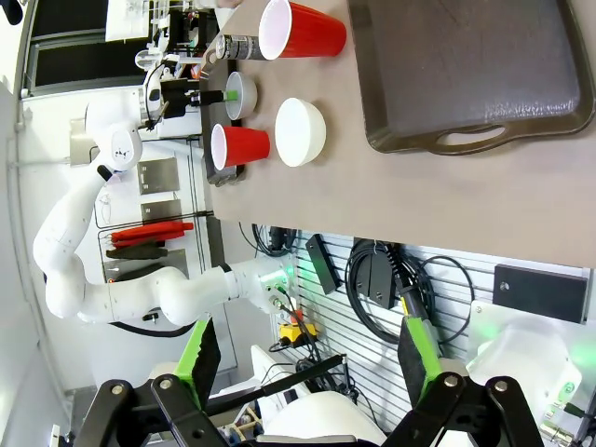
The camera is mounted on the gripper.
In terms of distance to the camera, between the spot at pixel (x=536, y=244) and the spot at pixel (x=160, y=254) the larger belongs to the spot at pixel (x=160, y=254).
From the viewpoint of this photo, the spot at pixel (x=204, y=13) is 2.6 m away.
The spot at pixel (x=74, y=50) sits 3.5 m from the camera.
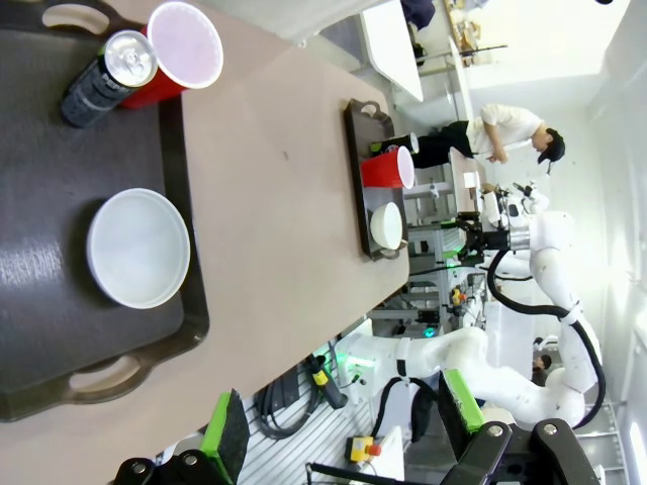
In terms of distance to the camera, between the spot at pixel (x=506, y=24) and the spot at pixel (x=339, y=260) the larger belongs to the spot at pixel (x=506, y=24).
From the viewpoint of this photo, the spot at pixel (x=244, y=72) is 0.5 m away.
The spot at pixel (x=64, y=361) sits 0.3 m from the camera.
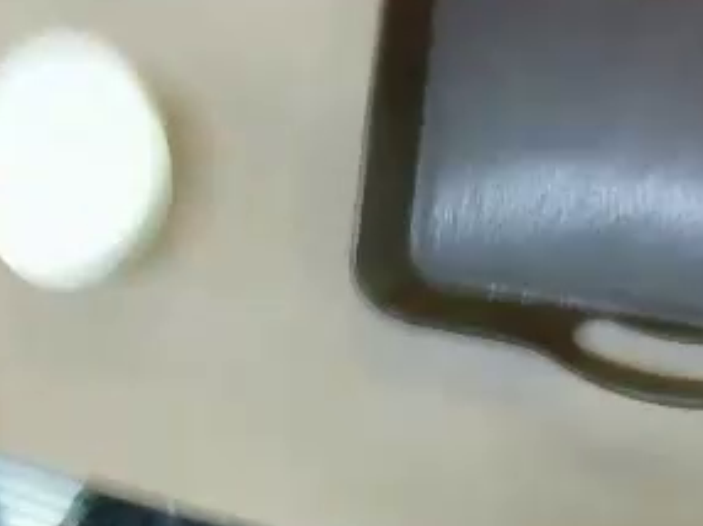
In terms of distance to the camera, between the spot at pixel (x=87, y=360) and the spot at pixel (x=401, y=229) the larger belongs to the spot at pixel (x=87, y=360).
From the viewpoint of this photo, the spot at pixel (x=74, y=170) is 0.4 m away.
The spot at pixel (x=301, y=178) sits 0.4 m from the camera.
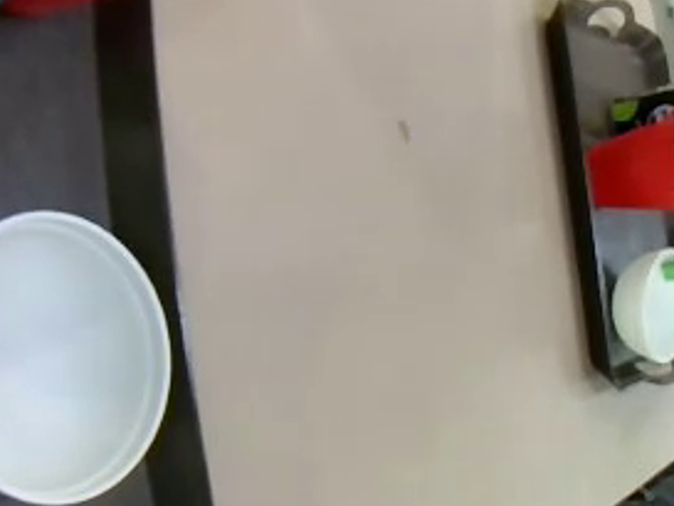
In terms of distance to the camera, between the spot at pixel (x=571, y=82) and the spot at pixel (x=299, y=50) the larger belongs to the spot at pixel (x=571, y=82).
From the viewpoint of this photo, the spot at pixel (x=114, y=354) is 0.4 m away.
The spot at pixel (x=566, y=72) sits 0.8 m from the camera.
